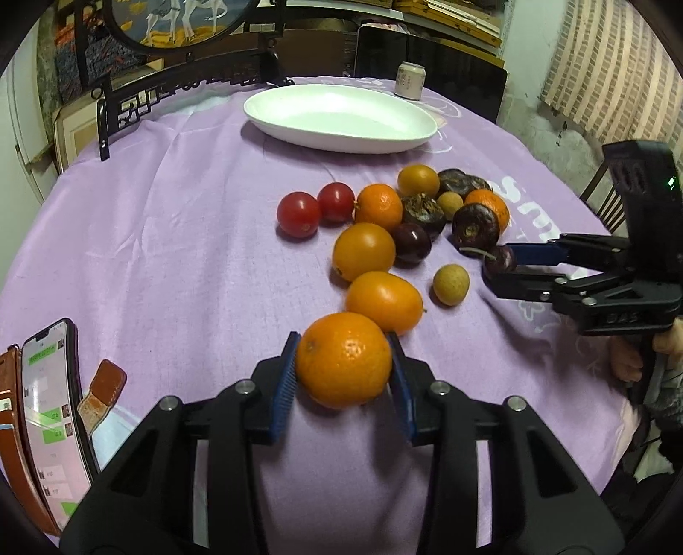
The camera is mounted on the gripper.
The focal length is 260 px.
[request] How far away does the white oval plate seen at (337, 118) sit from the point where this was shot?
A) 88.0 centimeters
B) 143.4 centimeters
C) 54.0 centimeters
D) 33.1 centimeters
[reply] D
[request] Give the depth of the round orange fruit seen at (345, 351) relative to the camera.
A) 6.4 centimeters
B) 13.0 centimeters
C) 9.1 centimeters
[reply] C
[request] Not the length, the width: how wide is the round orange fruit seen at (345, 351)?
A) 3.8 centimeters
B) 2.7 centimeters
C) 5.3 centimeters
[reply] A
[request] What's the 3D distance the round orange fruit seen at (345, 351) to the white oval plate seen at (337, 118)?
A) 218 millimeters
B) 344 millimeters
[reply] B
